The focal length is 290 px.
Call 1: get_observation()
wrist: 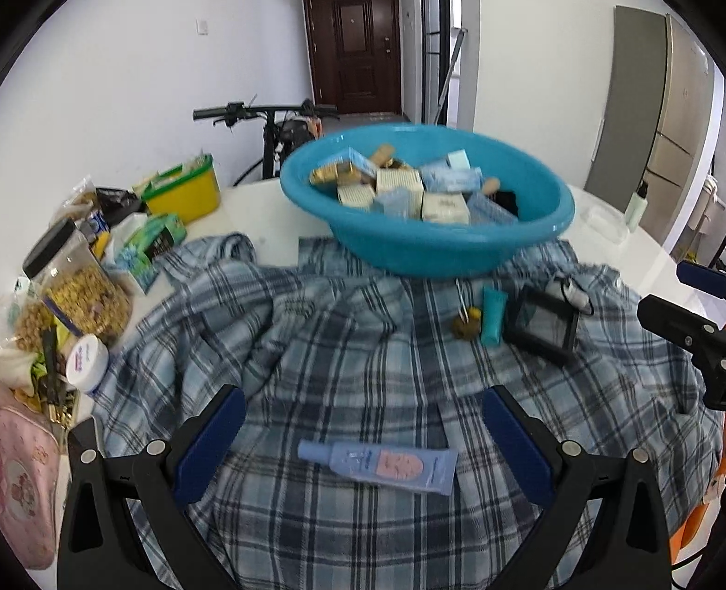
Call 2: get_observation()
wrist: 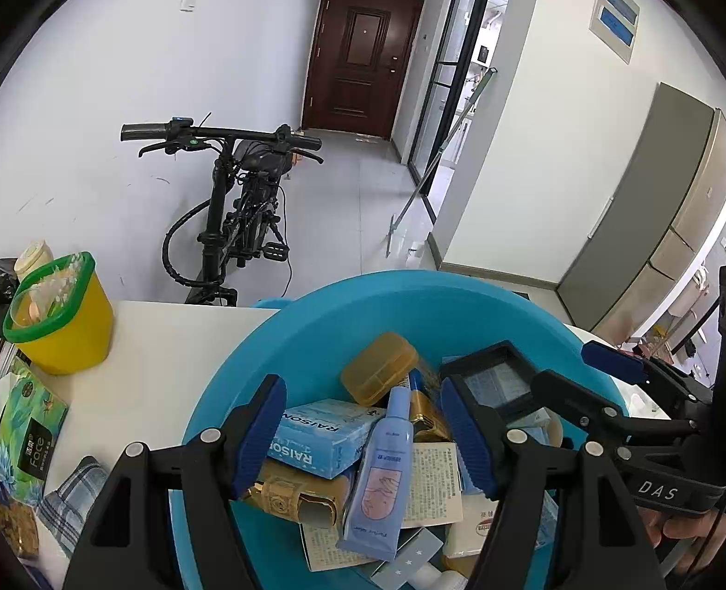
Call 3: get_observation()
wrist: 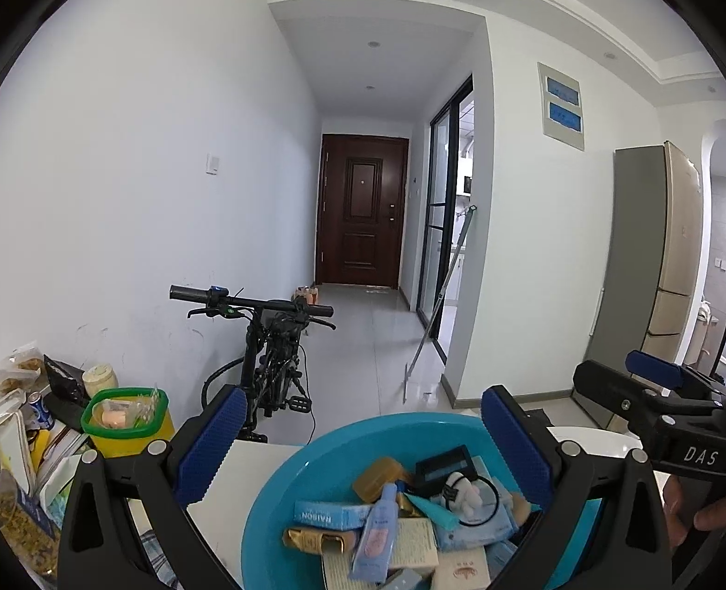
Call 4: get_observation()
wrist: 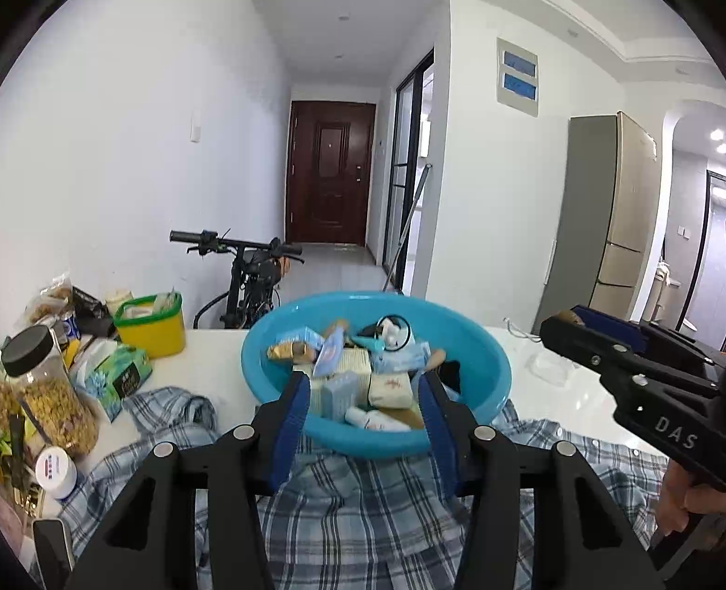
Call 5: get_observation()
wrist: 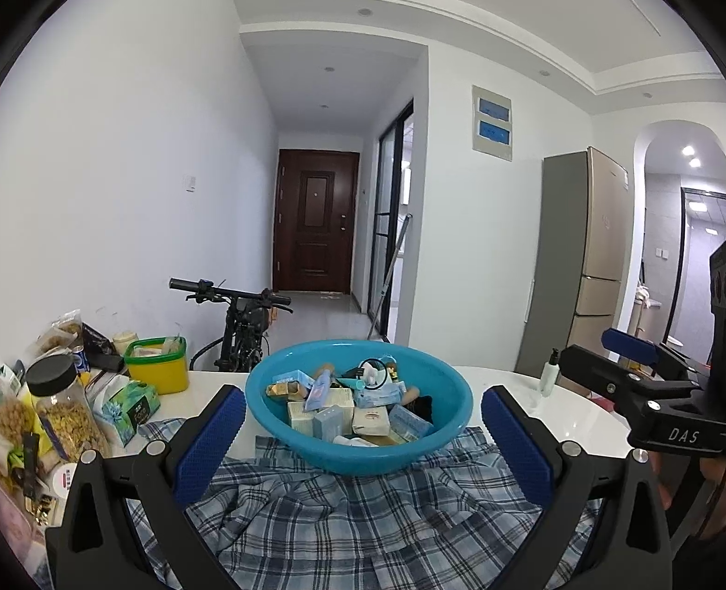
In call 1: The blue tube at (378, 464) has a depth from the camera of 0.173 metres.
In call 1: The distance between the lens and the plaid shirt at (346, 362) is 0.242 metres.
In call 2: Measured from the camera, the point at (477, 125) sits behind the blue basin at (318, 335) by 0.993 metres.
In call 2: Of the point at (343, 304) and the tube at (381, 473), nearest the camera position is the tube at (381, 473).
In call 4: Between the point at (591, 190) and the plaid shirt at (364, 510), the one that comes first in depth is the plaid shirt at (364, 510).
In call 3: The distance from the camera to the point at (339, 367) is 2.023 metres.
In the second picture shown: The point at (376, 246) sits 1.696 metres from the camera.
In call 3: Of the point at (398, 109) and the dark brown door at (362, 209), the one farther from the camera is the dark brown door at (362, 209).
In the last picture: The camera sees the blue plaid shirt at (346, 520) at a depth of 0.254 metres.
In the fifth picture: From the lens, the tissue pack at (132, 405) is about 0.328 metres away.
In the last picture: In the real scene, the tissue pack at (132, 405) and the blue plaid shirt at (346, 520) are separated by 0.380 metres, point to point.
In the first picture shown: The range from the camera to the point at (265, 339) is 0.225 metres.
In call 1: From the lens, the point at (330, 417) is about 0.209 metres away.
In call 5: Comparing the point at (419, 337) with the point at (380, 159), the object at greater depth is the point at (380, 159).
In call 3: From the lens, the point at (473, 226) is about 1.483 metres away.
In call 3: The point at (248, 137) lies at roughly 1.277 metres from the camera.
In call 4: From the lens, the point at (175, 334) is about 0.429 metres away.
